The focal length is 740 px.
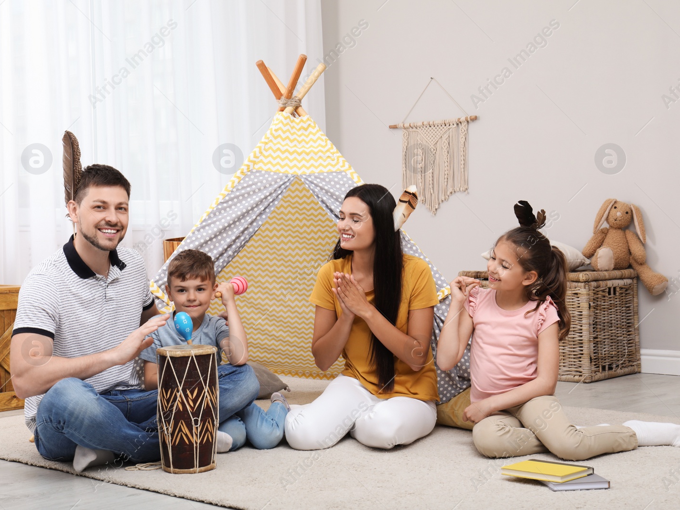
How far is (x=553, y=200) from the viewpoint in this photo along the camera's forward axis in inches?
146

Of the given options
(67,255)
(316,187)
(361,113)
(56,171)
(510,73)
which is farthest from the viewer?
(361,113)

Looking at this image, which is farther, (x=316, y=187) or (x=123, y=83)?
(x=123, y=83)

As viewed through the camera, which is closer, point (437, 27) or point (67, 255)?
point (67, 255)

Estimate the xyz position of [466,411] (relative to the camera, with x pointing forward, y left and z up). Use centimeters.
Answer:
(205, -35, -43)

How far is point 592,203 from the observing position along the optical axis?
141 inches

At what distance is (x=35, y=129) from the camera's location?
10.3 ft

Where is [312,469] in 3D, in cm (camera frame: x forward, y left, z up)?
(183, 7, -53)

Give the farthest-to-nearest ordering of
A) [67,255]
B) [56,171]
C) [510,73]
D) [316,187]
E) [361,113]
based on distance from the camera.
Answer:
[361,113], [510,73], [56,171], [316,187], [67,255]

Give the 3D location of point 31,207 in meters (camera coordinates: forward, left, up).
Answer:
(3.12, 1.32, 0.20)

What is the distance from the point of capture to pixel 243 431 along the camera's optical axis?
79.8 inches

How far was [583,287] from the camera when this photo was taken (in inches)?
125

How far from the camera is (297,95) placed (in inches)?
108

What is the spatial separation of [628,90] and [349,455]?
7.84 ft

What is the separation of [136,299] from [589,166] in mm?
2436

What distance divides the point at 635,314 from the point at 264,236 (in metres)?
1.79

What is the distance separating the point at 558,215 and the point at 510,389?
1.85m

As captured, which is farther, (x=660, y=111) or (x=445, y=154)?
(x=445, y=154)

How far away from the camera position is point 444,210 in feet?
13.5

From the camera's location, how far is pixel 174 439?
69.6 inches

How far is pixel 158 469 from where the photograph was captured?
71.9 inches

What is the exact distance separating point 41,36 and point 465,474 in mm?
2578

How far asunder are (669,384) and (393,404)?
5.38 ft
